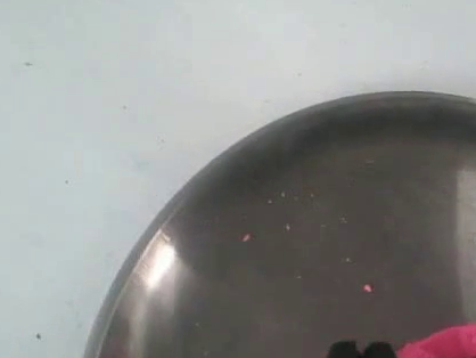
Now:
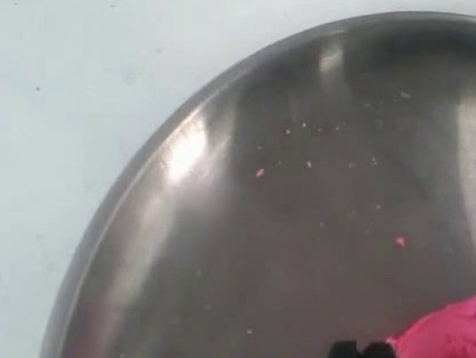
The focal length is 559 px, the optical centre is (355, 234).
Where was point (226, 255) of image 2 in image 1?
[219, 309]
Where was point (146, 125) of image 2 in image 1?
[153, 204]
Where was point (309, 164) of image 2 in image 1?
[287, 228]
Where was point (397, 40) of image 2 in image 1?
[362, 117]
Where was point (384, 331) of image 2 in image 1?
out of view
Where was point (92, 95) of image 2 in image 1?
[109, 182]
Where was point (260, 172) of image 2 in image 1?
[246, 237]
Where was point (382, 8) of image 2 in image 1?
[351, 87]
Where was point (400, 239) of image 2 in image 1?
[367, 287]
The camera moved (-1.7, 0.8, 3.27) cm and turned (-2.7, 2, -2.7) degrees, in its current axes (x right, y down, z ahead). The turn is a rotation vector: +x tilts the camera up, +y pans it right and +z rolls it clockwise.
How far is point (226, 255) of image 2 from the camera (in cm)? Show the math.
In image 1: (219, 309)
Lens distortion: small
Without the rotation = (219, 309) rotated by (2.7, -2, 2.7) degrees = (196, 276)
Parallax in x = 196 - 226 = -30 px
Pixels from centre = 196 - 355 = -159 px
Depth = (focal length * move right - pixels from centre * move ahead) / parallax = (559 * (-1.7) - (-159) * 3.27) / (-30) = (-950.3 - (-519.93)) / (-30) = -430.37 / (-30) = 14.3 cm
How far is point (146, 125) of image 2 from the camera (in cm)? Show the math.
In image 1: (153, 204)
Lens distortion: small
Without the rotation = (153, 204) rotated by (2.7, -2, 2.7) degrees = (132, 167)
Parallax in y = 167 - 125 = 42 px
Pixels from centre = 167 - 234 = -67 px
Depth = (focal length * move down - pixels from centre * move ahead) / parallax = (559 * 0.8 - (-67) * 3.27) / 42 = (447.2 - (-219.09)) / 42 = 666.29 / 42 = 15.9 cm
